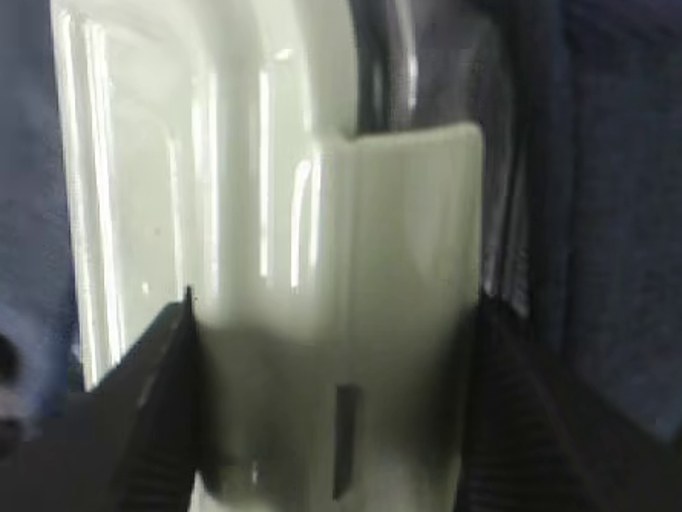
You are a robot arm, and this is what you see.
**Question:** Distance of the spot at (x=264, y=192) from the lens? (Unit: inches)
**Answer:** 3.8 in.

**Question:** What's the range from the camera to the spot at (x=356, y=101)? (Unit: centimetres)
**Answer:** 9.0 cm.

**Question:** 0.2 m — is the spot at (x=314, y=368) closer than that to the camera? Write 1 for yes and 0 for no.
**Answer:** 1

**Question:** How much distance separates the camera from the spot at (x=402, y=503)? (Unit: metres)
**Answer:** 0.110 m.

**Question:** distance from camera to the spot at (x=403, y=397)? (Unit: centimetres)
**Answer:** 10.4 cm.

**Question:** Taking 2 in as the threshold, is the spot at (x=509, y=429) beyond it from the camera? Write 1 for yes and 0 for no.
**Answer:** 1

